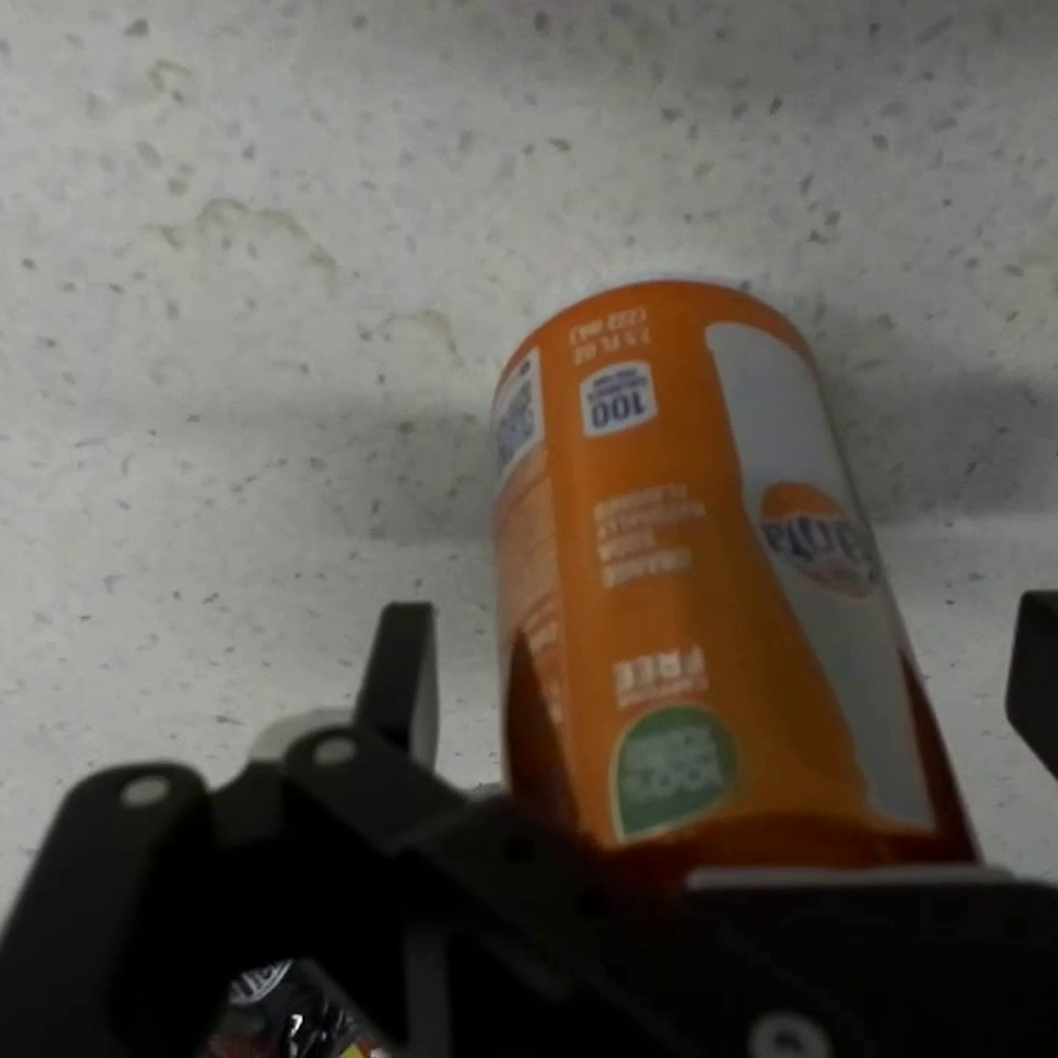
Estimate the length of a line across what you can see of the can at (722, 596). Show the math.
Actual span ≈ 5.3 cm
Opposite edges: (500, 669), (875, 546)
Span in pixels = √((875 − 500)² + (669 − 546)²) = 395 px
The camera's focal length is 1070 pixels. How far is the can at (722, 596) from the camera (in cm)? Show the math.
Distance = focal length × actual span / span in pixels = 1070 × 5.3 / 395 = 14.4 cm
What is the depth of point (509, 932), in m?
0.08
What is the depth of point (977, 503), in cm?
21.6
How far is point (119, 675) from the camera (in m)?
0.25
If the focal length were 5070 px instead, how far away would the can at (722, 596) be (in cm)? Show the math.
Distance = focal length × actual span / span in pixels = 5070 × 5.3 / 395 = 68.0 cm
